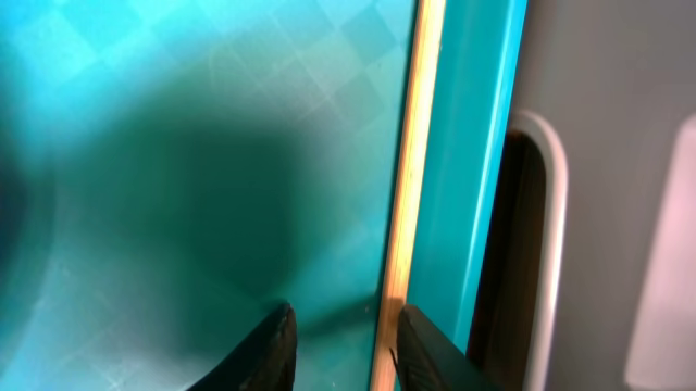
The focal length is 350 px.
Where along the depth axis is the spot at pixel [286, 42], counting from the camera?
8.8 cm from the camera.
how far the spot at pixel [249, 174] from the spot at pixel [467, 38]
It comes to 6.5 cm.
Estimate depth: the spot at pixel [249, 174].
The spot at pixel [249, 174] sits about 8.9 cm away.
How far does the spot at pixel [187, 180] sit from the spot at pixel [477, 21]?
The distance is about 8.2 cm.
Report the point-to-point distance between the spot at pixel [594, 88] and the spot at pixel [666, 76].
That's roughly 1.2 cm.
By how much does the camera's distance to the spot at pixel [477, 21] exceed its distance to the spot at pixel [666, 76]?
Something like 2.7 cm.
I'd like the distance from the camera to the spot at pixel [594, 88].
Somewhere near 7.1 cm.
